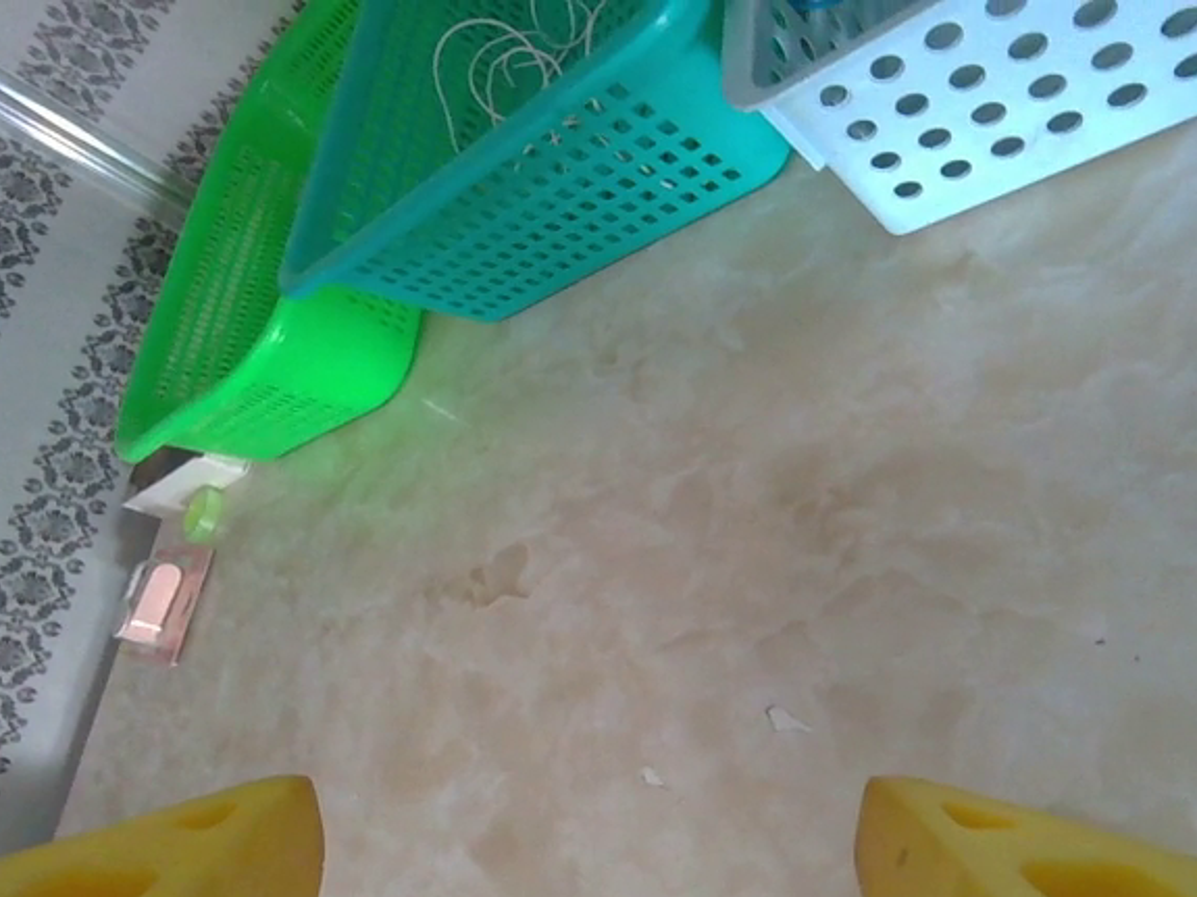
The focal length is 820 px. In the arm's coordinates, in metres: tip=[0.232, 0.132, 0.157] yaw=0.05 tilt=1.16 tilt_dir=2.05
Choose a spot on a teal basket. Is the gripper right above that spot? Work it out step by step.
Teal basket: pixel (546, 188)
Going straight down, the gripper lands at: (1036, 895)
Gap right in the image ~ -0.090 m
Gap up in the image ~ 0.255 m
Image right, in the arm's axes = (cos(yaw), sin(yaw)) = (cos(0.05), sin(0.05)) = (0.999, 0.050)
Image up, in the arm's axes = (-sin(yaw), cos(yaw)) = (-0.050, 0.999)
Move = gap right * image right + gap up * image up = -0.090 * (0.999, 0.050) + 0.255 * (-0.050, 0.999) = (-0.103, 0.250) m
Target = tip + move = (0.232, 0.132) + (-0.103, 0.250) = (0.129, 0.382) m
Length of the move = sqrt((-0.103)**2 + 0.250**2) = 0.270 m
Lined up (within 0.02 m)? 0.270 >= 0.02, so no
